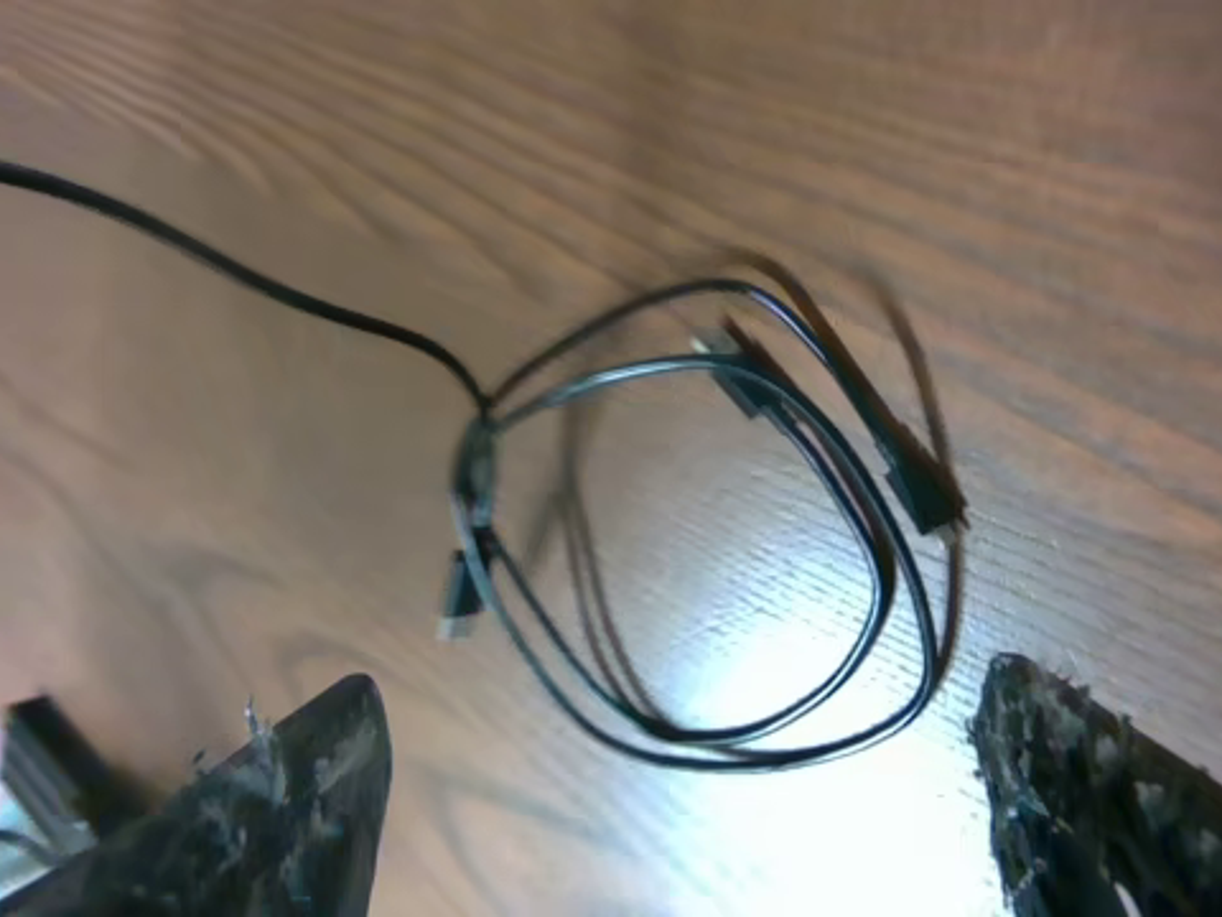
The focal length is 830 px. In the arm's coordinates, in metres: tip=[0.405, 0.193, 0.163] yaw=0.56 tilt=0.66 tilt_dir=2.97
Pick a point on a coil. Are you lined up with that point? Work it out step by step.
Coil: pixel (696, 513)
Where the gripper would land, going straight down: (959, 572)
Offset right in the picture ≈ -0.088 m
Offset up in the picture ≈ 0.014 m
Picture right, in the arm's axes = (cos(yaw), sin(yaw)) = (cos(0.56), sin(0.56)) = (0.847, 0.531)
Picture up, in the arm's axes = (-sin(yaw), cos(yaw)) = (-0.531, 0.847)
Move = offset right × picture right + offset up × picture up = -0.088 × (0.847, 0.531) + 0.014 × (-0.531, 0.847) = (-0.082, -0.035) m
New position = tip + move = (0.405, 0.193) + (-0.082, -0.035) = (0.323, 0.158) m
Distance to move = √((-0.082)² + (-0.035)²) = 0.089 m
Lined up (within 0.02 m)? 0.089 ≥ 0.02, so no
